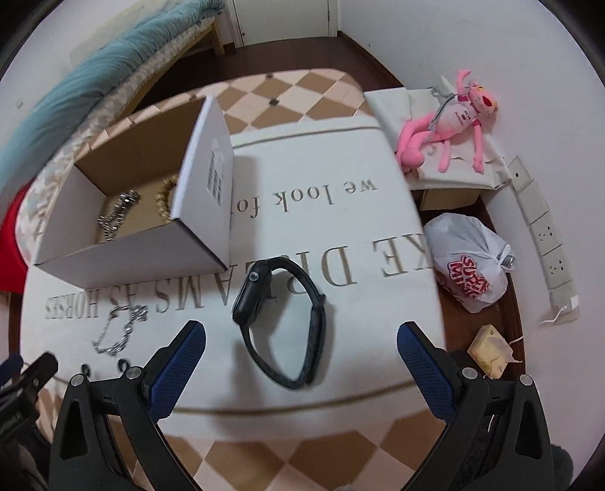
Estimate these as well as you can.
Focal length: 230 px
Width of the black smartwatch please. Give it in meters.
0.053
Camera distance of the black smartwatch? Give it in meters.
0.124
Which one is more in the foreground, the white cardboard box at <185, 140> or the white plastic bag?
white cardboard box
